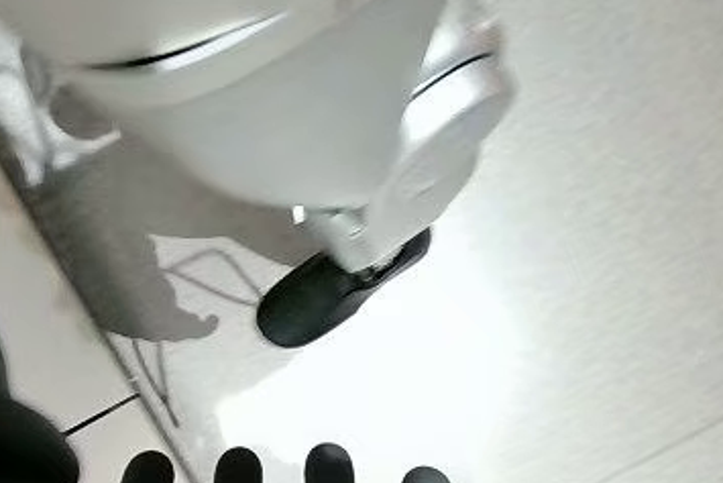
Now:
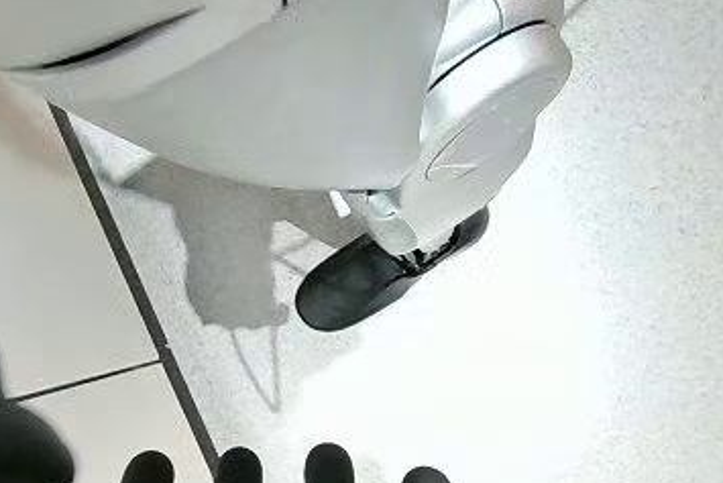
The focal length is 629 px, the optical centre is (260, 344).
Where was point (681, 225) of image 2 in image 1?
[599, 218]
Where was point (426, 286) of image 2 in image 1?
[378, 298]
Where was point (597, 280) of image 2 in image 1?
[533, 275]
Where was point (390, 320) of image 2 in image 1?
[346, 332]
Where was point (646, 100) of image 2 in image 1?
[556, 109]
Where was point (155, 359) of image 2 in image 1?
[130, 395]
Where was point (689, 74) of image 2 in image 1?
[590, 83]
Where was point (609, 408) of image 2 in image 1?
[558, 391]
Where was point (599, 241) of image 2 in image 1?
[531, 239]
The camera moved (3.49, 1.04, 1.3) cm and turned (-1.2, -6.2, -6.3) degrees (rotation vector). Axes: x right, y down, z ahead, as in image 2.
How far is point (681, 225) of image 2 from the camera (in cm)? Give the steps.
Same point in image 1: (599, 218)
Lens distortion: too large to triangulate
Estimated depth ≈ 54.7 cm
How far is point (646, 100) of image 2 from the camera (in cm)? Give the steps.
Same point in image 1: (556, 109)
Lens distortion: too large to triangulate
Estimated depth ≈ 54.7 cm
